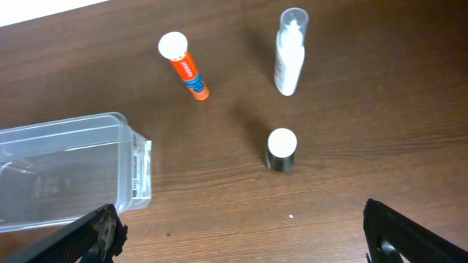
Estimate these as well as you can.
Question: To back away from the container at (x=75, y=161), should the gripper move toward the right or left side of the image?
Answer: Right.

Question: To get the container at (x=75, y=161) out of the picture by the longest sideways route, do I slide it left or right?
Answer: Right.

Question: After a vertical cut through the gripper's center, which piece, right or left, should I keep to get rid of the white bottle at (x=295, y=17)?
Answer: Left.

